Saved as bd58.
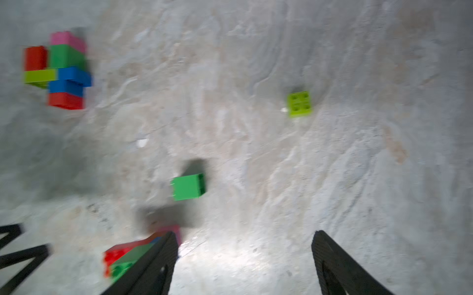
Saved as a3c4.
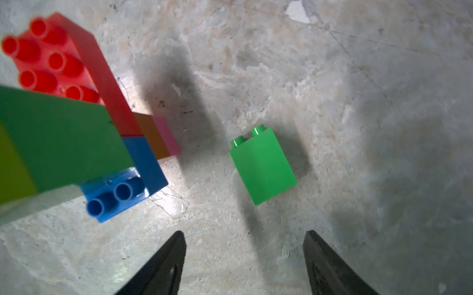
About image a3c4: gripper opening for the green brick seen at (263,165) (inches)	1.3
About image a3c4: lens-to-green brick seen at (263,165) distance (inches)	4.3
